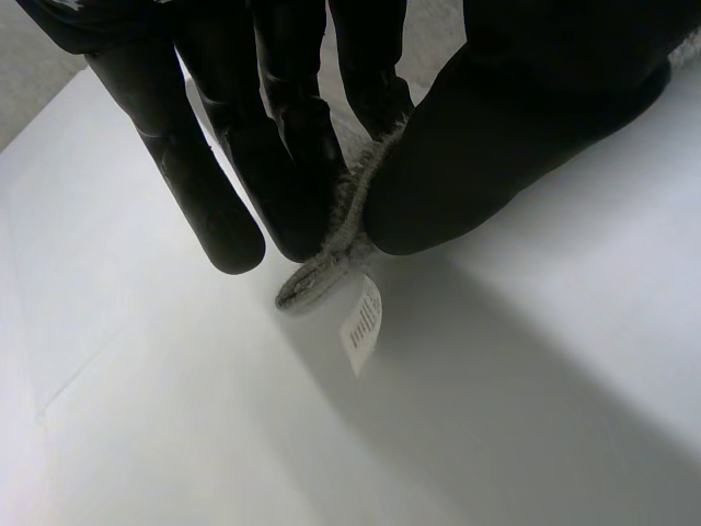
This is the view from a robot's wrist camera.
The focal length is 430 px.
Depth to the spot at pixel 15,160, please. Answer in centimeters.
58.0 centimeters

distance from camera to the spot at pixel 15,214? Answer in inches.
18.8 inches

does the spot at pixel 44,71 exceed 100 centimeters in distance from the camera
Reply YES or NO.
NO

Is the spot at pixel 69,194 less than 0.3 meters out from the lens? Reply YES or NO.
NO

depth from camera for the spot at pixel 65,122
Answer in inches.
21.8 inches

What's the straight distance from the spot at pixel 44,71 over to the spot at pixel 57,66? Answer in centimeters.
1.9 centimeters

